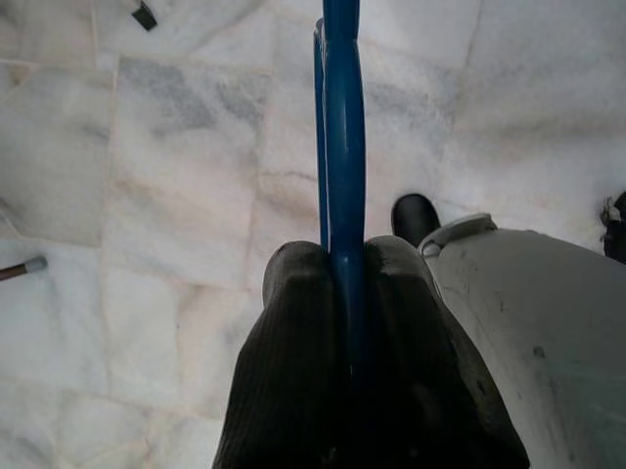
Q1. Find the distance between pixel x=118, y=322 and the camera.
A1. around 72.0 cm

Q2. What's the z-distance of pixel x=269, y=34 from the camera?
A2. around 59.5 cm

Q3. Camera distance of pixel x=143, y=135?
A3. around 65.2 cm

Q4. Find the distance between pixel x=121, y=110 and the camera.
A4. around 65.0 cm

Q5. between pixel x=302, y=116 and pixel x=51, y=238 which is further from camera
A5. pixel x=51, y=238

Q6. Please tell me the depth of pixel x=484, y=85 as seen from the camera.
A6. around 56.5 cm

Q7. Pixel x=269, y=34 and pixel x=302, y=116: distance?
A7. around 13.2 cm

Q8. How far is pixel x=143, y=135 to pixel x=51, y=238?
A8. around 26.5 cm

